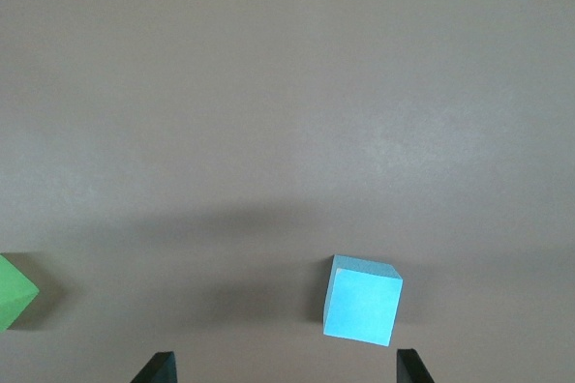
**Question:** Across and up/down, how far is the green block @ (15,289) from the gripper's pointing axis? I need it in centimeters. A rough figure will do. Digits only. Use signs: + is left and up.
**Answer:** [29, -4]

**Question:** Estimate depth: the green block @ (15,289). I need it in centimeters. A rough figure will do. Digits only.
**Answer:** 37

